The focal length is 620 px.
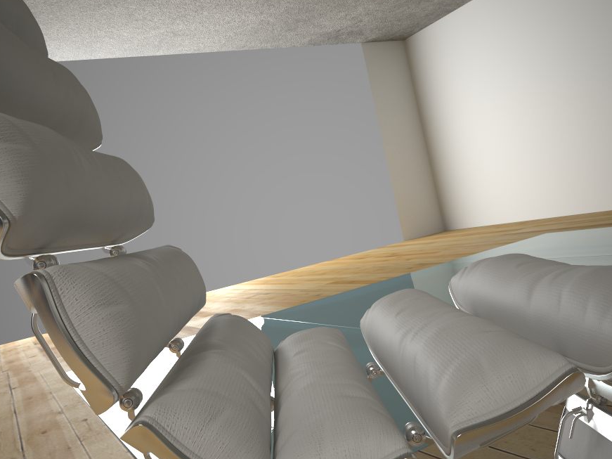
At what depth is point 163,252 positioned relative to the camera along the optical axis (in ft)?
2.79

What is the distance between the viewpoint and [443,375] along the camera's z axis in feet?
1.86

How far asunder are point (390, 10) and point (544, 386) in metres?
6.39

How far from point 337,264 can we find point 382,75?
2.67 m

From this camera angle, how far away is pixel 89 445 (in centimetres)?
185

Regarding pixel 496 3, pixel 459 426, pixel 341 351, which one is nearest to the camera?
pixel 459 426

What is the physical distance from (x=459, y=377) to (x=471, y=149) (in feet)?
22.5

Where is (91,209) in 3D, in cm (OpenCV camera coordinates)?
(-23, -2, 67)

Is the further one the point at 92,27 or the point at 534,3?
the point at 534,3

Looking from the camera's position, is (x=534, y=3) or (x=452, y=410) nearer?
(x=452, y=410)

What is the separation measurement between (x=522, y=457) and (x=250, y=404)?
776mm

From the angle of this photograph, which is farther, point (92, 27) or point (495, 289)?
point (92, 27)

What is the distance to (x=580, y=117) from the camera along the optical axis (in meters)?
5.78

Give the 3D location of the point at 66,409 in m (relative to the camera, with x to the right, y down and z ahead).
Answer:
(-0.90, 0.68, 2.39)

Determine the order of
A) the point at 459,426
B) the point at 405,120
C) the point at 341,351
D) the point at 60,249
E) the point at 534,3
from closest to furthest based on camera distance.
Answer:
the point at 459,426, the point at 60,249, the point at 341,351, the point at 534,3, the point at 405,120

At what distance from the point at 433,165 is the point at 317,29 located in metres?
2.31

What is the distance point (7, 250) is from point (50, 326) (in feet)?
0.30

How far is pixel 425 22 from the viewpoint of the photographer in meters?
7.14

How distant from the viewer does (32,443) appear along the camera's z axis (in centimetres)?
200

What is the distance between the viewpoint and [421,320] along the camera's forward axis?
2.42 ft

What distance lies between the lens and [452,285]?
1.05 meters

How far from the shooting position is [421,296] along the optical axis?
0.87 metres

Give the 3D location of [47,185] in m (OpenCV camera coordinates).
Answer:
(-0.22, -0.04, 0.54)
